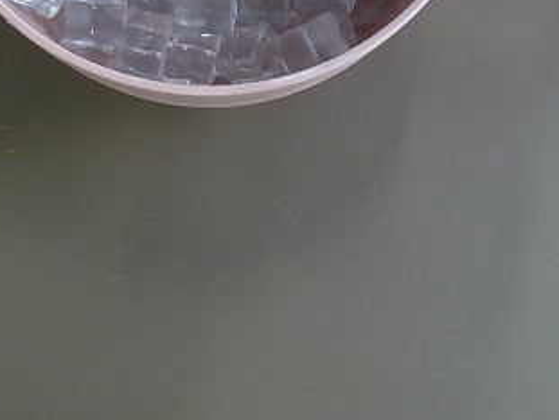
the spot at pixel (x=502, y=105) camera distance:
0.380 m
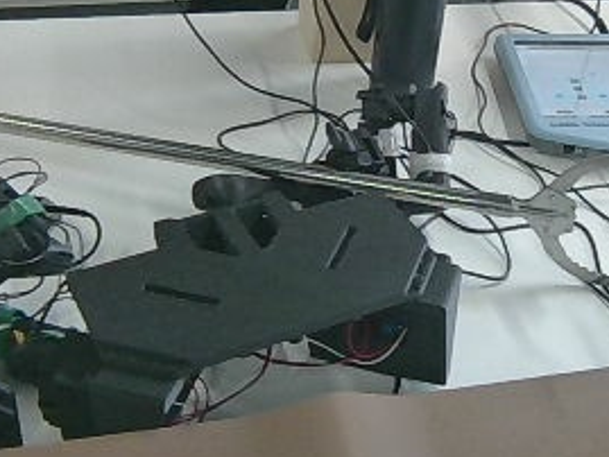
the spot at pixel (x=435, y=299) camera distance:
0.724 m
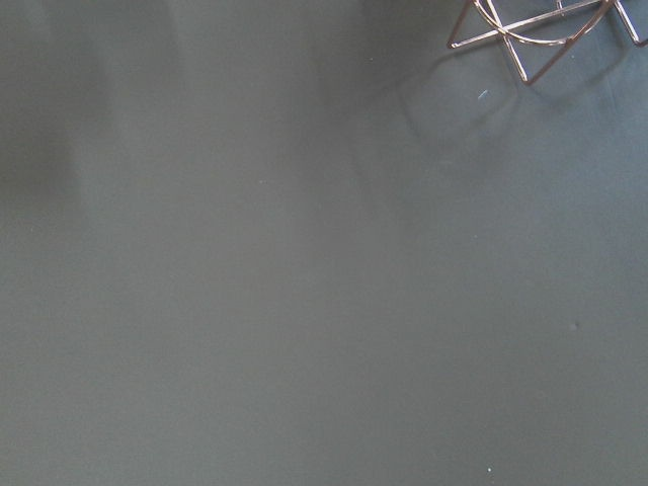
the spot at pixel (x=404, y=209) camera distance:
0.324 m
